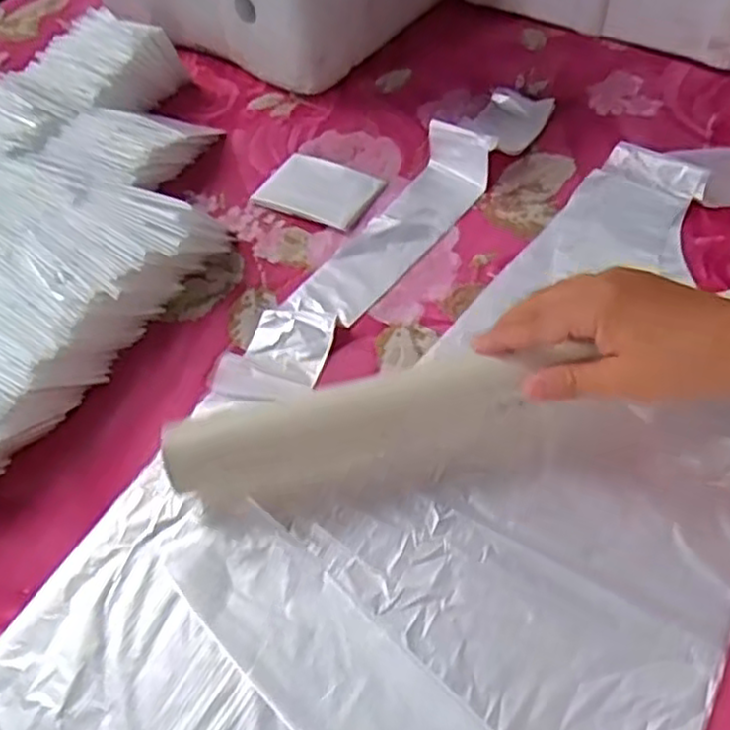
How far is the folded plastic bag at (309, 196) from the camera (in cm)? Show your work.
Edge pixels: (250, 200), (385, 183)
Actual size ≈ 10.3 cm
Size in the image = √((385 − 250)² + (200 − 183)²) = 136 px
Focal length ≈ 720 px
Depth = focal length × actual size ÷ size in the image = 720 × 10.3 ÷ 136 = 54.5 cm
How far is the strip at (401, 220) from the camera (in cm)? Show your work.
Edge pixels: (517, 93), (266, 369)
Actual size ≈ 26.8 cm
Size in the image = √((517 − 266)² + (369 − 93)²) = 373 px
Depth = focal length × actual size ÷ size in the image = 720 × 26.8 ÷ 373 = 51.7 cm
